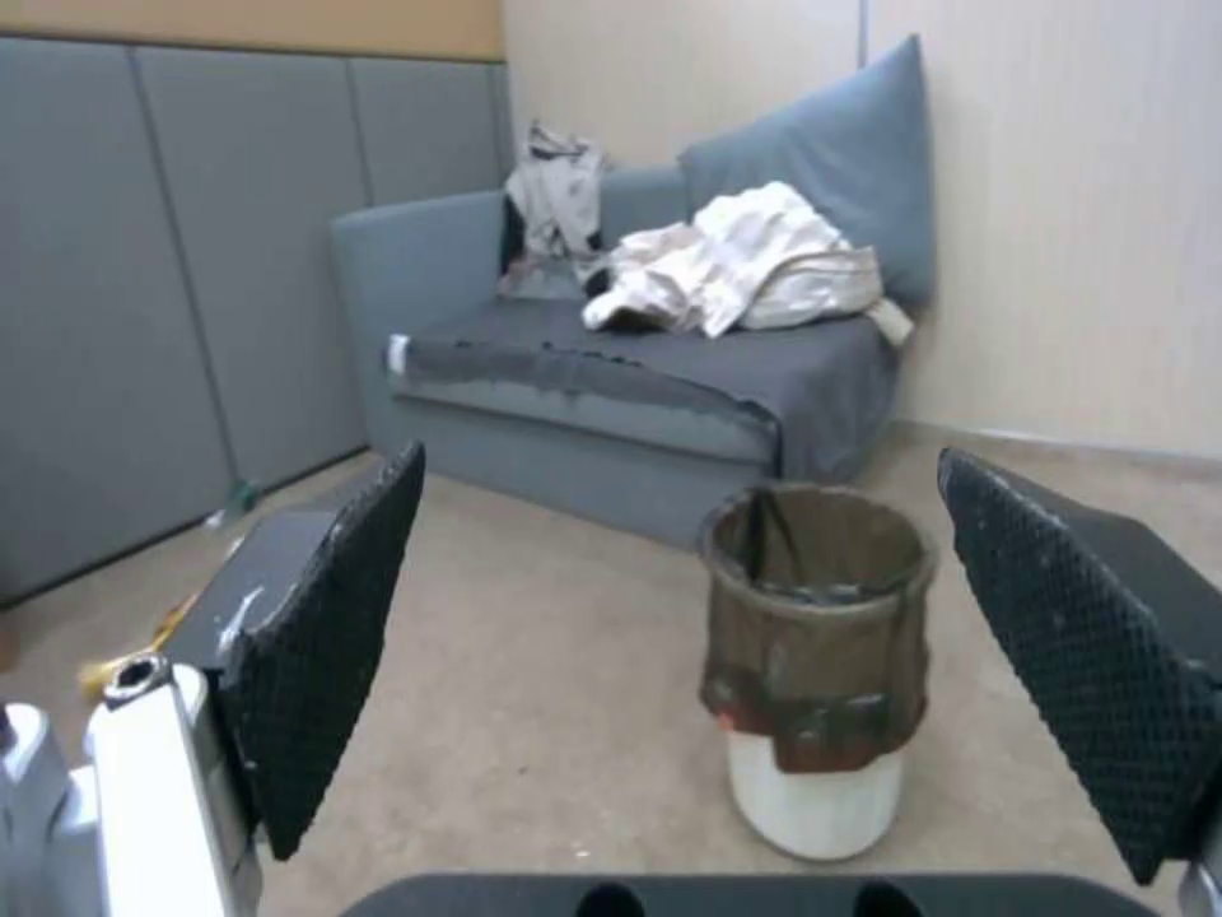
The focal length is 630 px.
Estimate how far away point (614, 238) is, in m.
1.895
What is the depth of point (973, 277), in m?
1.489
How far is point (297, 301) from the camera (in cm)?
183.6
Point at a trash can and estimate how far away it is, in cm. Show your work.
Position in the image: (816, 664)
Opposite edges: (704, 671), (926, 671)
Span in the image = 926 - 704 = 222 px
True span: about 22.1 cm
Distance from the camera = focal length * true span / span in the image = 630 * 22.1 / 222 = 62.7 cm
